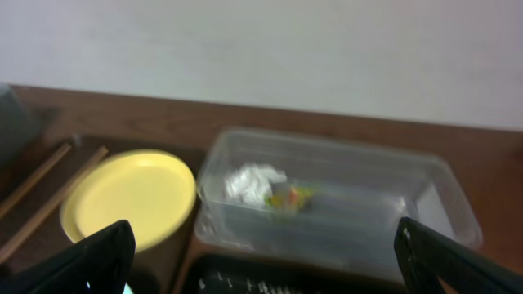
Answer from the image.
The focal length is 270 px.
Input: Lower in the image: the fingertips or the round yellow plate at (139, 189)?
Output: The fingertips
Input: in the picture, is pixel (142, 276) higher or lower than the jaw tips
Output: Lower
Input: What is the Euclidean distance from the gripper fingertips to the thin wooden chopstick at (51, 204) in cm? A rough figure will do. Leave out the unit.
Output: 44
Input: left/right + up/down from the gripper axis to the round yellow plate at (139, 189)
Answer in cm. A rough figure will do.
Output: left by 20, down by 17
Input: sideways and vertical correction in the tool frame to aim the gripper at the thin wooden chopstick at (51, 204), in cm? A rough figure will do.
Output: left by 31, down by 17
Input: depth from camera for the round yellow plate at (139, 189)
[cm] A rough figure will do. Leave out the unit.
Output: 43
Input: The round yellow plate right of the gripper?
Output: No
